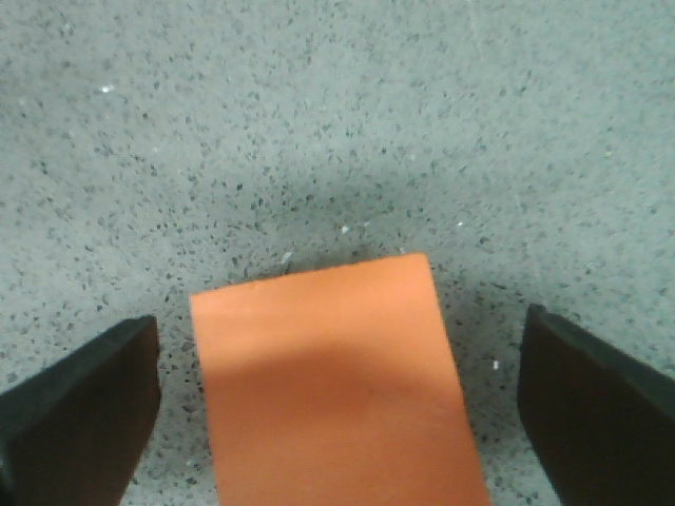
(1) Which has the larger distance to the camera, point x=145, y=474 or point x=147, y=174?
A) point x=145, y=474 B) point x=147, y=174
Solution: B
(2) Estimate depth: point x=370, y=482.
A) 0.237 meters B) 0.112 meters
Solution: B
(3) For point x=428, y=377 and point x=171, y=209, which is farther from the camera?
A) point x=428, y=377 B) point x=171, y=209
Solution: B
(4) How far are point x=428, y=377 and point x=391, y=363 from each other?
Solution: 0.009 meters
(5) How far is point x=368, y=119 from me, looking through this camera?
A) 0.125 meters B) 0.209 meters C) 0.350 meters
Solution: B
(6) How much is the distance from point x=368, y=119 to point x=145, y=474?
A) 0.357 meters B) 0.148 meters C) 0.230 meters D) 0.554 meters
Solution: B
